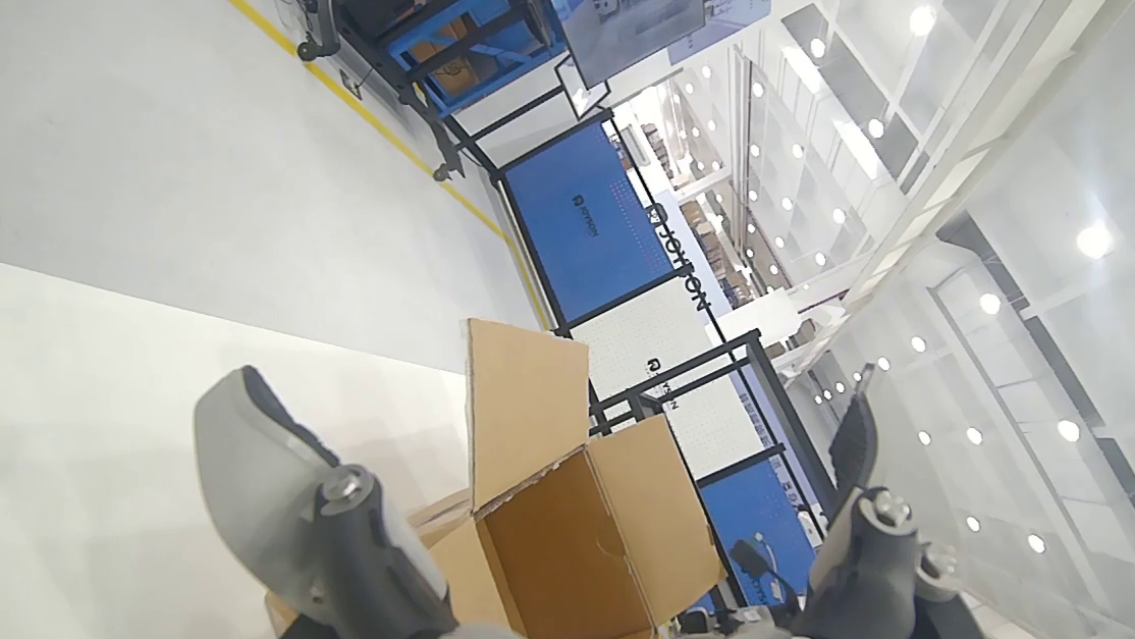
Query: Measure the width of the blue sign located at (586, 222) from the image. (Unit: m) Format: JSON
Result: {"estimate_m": 0.86}
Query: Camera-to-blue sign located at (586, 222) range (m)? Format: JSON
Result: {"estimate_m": 3.65}
